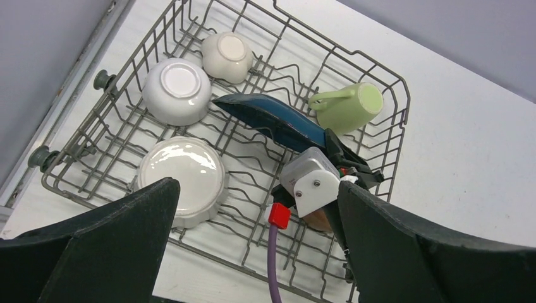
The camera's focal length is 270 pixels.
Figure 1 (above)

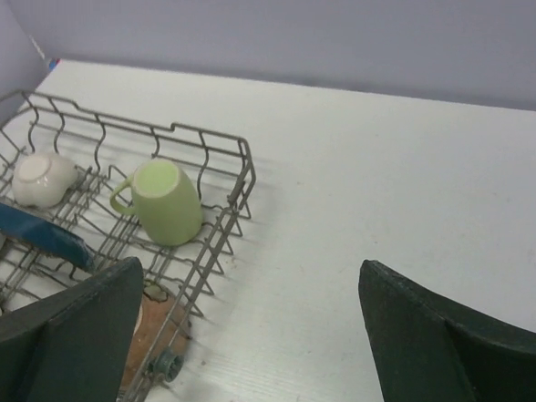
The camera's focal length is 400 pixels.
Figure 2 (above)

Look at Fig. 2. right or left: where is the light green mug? left
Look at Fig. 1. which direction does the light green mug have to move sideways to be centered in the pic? left
